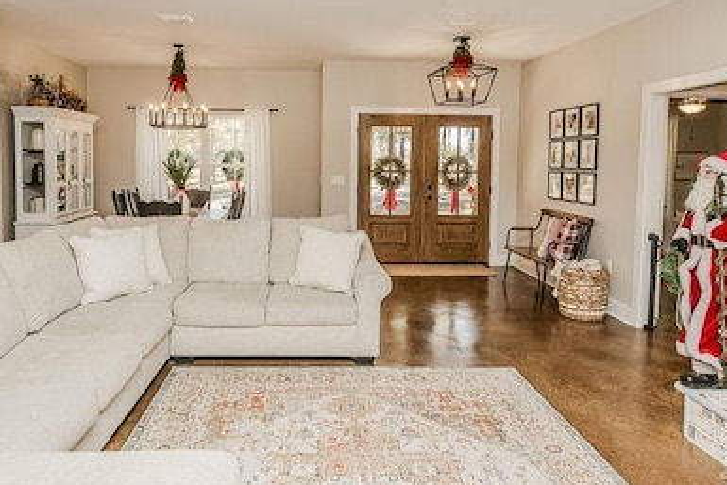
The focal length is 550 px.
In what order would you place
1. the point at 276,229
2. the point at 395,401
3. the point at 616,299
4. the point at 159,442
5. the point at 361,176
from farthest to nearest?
the point at 361,176 → the point at 616,299 → the point at 276,229 → the point at 395,401 → the point at 159,442

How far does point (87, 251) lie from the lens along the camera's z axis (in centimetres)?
340

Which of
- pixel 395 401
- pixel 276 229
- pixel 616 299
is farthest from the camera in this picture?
pixel 616 299

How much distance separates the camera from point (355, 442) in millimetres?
2791

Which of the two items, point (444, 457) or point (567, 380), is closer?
point (444, 457)

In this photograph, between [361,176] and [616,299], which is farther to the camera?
[361,176]

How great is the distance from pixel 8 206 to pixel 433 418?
424 centimetres

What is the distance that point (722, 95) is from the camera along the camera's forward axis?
16.6ft

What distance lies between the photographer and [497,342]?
4360 millimetres

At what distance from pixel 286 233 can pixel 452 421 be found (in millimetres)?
1861

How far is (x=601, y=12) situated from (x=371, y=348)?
3308 millimetres

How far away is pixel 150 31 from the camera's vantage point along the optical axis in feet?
16.4

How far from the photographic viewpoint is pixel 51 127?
495cm

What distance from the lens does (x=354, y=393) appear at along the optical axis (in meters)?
3.33

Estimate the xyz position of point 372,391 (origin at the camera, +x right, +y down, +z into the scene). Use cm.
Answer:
(4, 86, 337)

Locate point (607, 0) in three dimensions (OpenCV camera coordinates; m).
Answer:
(1.84, -1.85, 4.20)

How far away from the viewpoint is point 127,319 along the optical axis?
3.07 metres

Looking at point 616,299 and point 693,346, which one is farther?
point 616,299

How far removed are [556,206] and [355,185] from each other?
7.68ft

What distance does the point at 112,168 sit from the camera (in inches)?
283

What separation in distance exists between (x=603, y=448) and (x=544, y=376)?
0.87 m

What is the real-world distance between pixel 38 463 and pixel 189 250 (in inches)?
103

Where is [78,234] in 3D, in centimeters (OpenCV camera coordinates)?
(-195, -6, 361)
